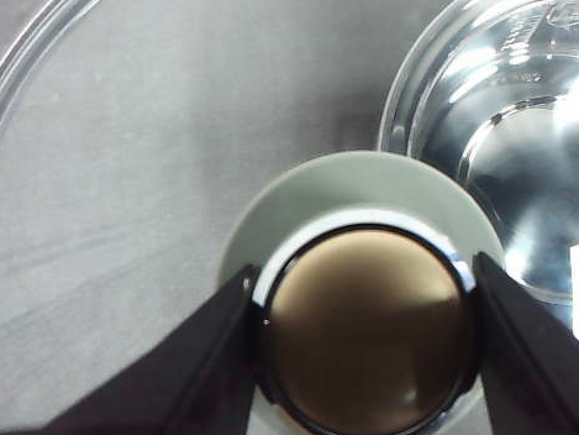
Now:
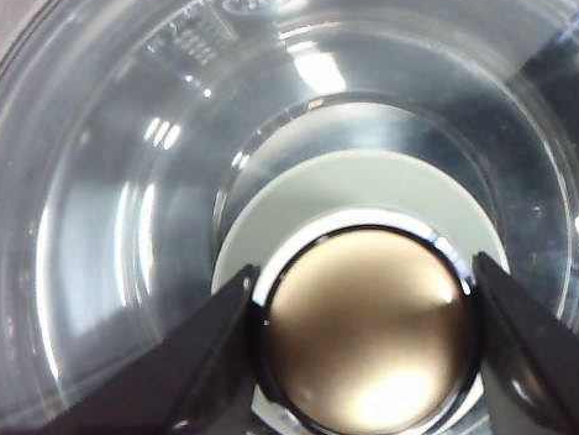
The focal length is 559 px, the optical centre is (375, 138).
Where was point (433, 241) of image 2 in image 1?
moved
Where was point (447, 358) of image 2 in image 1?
moved
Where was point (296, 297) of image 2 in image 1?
moved
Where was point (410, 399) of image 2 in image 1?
moved
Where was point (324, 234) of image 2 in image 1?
moved
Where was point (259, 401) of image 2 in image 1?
moved
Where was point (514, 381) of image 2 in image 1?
on the gripper
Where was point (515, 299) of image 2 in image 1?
on the gripper
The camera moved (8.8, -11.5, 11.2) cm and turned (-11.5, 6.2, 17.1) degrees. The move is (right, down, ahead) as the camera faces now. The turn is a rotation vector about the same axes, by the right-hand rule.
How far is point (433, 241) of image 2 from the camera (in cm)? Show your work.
Match in image 1: it moved, so can't triangulate
Depth by eye ≈ 10.9 cm
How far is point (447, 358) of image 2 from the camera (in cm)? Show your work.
Match in image 1: it moved, so can't triangulate
Depth by eye ≈ 10.5 cm
